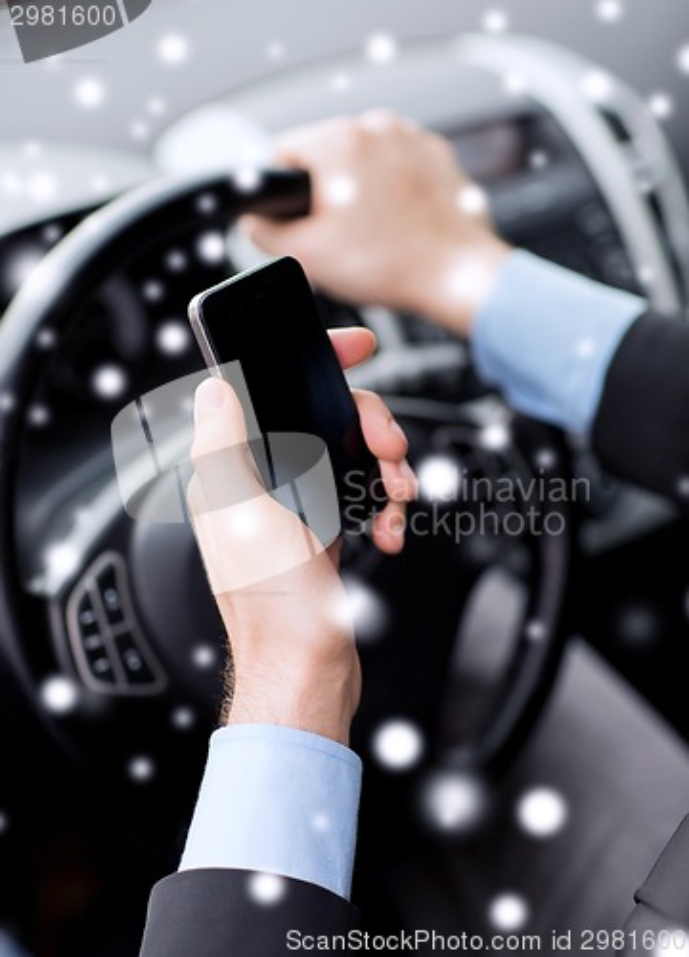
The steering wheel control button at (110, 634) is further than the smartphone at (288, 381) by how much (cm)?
~17.1 centimetres.
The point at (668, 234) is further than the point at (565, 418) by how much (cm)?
~26.6 centimetres.
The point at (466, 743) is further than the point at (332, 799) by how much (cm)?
~33.8 centimetres.
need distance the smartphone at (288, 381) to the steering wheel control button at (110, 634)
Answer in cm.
~22.7 centimetres.
